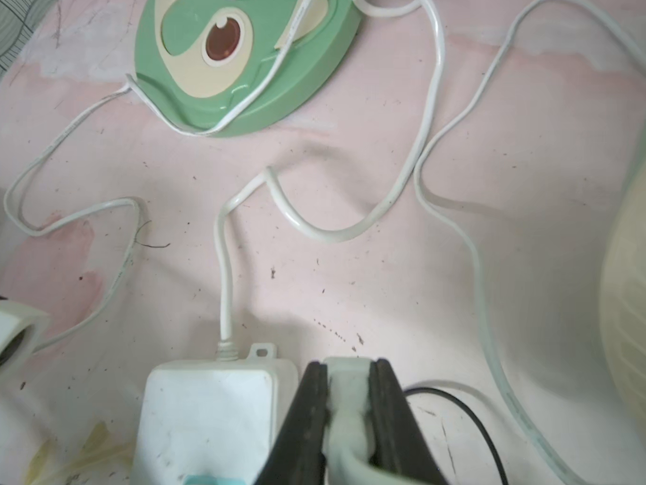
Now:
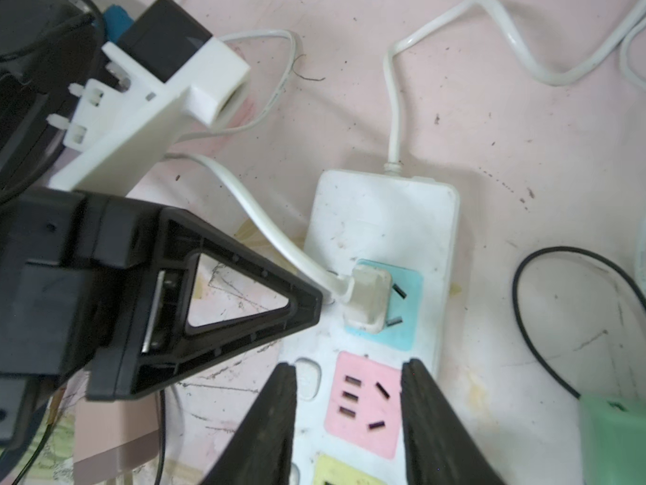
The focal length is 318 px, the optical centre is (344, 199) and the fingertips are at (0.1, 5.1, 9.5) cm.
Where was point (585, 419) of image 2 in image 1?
out of view
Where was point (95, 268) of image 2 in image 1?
out of view
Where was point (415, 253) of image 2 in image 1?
[237, 457]
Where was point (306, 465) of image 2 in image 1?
out of view
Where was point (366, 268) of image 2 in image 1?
out of view
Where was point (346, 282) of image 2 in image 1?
out of view
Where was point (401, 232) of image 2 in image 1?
[223, 434]
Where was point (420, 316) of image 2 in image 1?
out of view
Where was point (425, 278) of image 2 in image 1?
out of view
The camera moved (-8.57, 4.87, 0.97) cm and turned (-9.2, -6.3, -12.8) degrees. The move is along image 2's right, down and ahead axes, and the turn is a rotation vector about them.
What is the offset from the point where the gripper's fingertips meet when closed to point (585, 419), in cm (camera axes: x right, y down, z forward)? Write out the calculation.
Same point in image 1: out of view, so can't triangulate
Depth ≈ 13.4 cm
Right of the camera ≈ 10.2 cm
Down from the camera ≈ 8.7 cm
From the fingertips = (right, down, depth) - fingertips = (10.2, 8.7, 13.4) - (0.1, 5.1, 9.5) = (10.1, 3.6, 3.9) cm
Would the fingertips close on that exact spot? no
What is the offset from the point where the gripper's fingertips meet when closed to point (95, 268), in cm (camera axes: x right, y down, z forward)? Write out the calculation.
Same point in image 1: out of view, so can't triangulate
Depth ≈ 10.1 cm
Right of the camera ≈ -7.9 cm
Down from the camera ≈ 2.0 cm
From the fingertips = (right, down, depth) - fingertips = (-7.9, 2.0, 10.1) - (0.1, 5.1, 9.5) = (-8.0, -3.1, 0.6) cm
Would the fingertips close on that exact spot? no
